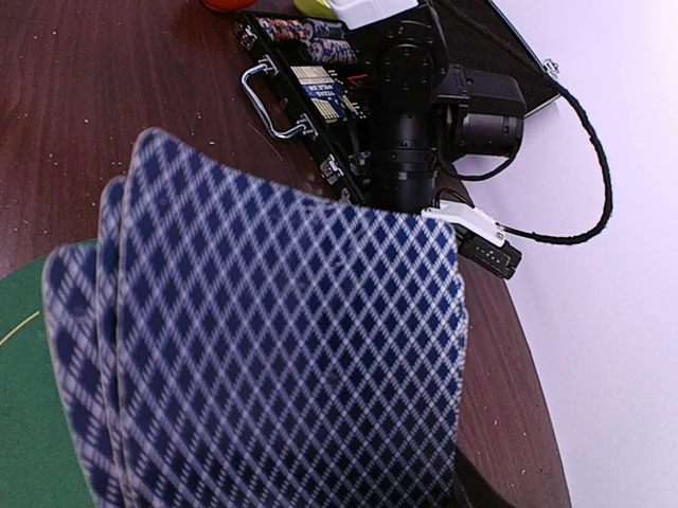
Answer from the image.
depth of pixel [391, 430] (centimetres):
6
pixel [505, 119] or pixel [542, 455] nearer camera:
pixel [505, 119]
less depth (pixel [438, 52] vs pixel [626, 205]):
pixel [438, 52]
pixel [469, 378] distance from lens (centimetres):
41
